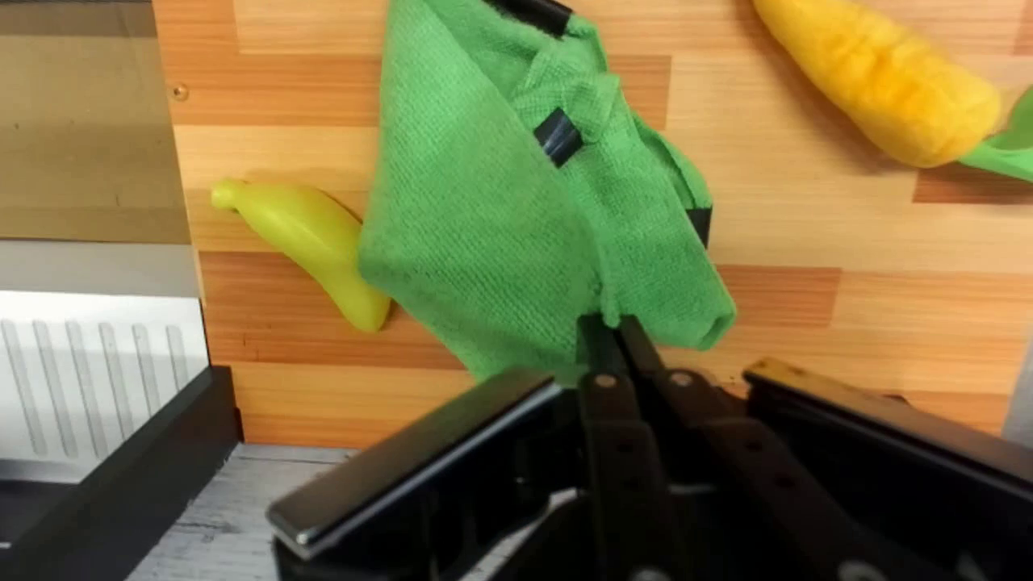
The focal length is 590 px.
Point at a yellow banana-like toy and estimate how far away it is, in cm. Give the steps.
Pixel: (307, 242)
Opposite edges: (294, 261), (343, 204)
Span in the image = √((343 - 294)² + (261 - 204)²) = 75 px
Actual span ≈ 3.4 cm
Depth = focal length × actual span / span in the image = 590 × 3.4 / 75 = 26.7 cm
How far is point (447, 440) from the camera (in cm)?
10.2
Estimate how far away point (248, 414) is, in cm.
32.0
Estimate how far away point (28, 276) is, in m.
0.34
